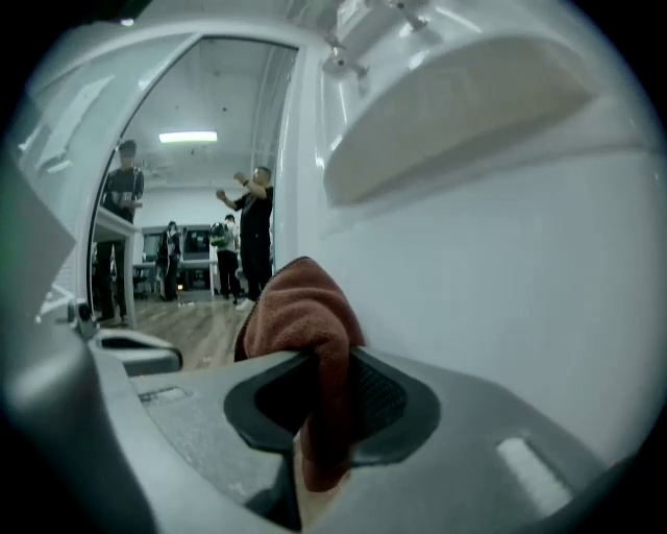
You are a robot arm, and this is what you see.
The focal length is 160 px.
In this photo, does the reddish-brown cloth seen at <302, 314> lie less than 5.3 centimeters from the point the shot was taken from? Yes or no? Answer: no
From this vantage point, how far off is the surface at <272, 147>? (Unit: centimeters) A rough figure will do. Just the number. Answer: 292
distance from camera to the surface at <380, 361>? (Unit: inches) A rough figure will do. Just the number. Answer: 3
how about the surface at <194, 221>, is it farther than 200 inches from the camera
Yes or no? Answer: no
